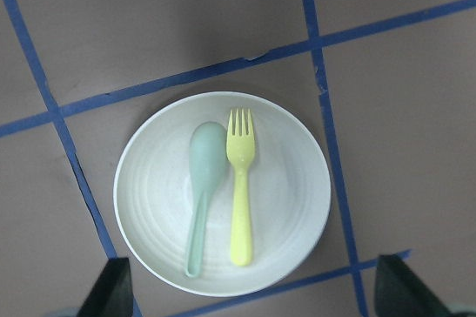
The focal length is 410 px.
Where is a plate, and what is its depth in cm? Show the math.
Pixel: (289, 171)
Opposite edges: (113, 194), (330, 194)
Size in the image = 330 − 113 = 217 px
True size ≈ 19.8 cm
Depth = focal length × true size / size in the image = 410 × 19.8 / 217 = 37.4 cm
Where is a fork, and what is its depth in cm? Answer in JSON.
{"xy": [240, 138], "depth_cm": 36.2}
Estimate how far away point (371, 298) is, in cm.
45.1
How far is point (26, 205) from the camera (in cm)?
38.6
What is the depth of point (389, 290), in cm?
13.1
